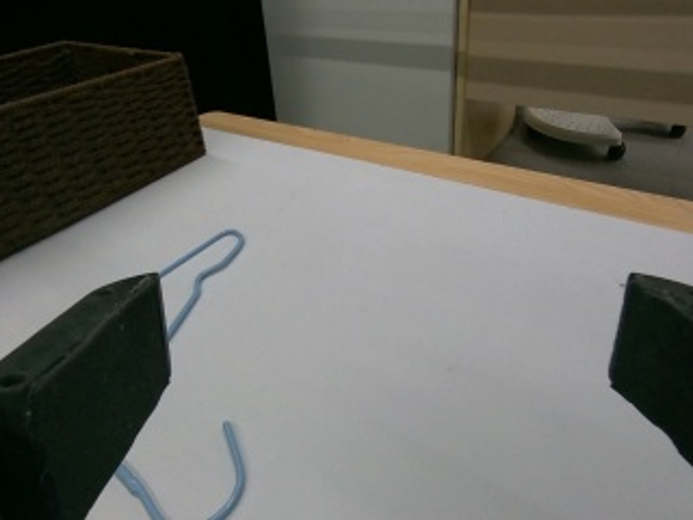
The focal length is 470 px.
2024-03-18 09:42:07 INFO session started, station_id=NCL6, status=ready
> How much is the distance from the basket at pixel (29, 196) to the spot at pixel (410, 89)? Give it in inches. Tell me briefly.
That's roughly 48.2 in.
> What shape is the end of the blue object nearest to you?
A curved hook
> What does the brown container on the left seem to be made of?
Woven wicker or similar
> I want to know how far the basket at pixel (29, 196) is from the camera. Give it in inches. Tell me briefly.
Somewhere near 17.0 in.
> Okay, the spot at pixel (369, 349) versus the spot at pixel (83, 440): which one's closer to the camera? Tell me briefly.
That would be the spot at pixel (83, 440).
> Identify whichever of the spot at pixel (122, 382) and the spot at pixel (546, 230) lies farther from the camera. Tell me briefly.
The spot at pixel (546, 230) is more distant.
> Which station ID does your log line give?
The station ID in the log line is NCL6.
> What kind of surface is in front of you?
It is a white tabletop with a light wood-coloured edge.
